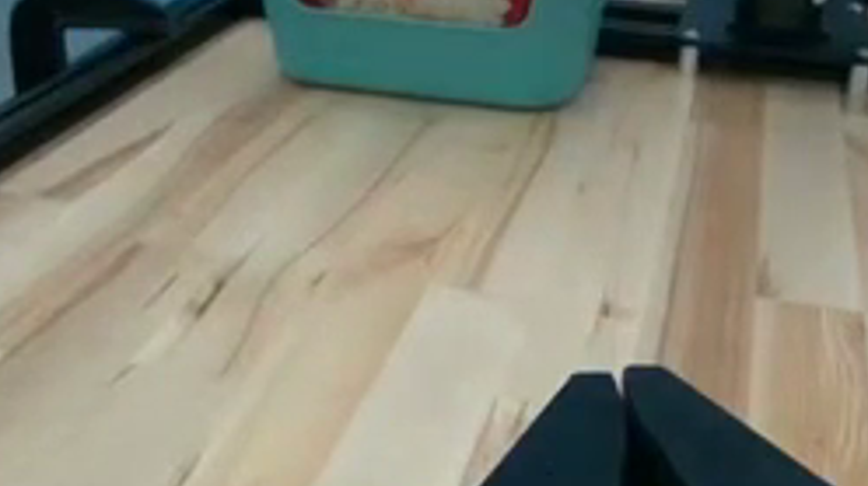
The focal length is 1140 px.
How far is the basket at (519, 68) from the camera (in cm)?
65.2
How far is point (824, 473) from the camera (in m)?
0.371
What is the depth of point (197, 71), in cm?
69.0
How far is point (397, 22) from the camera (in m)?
0.633
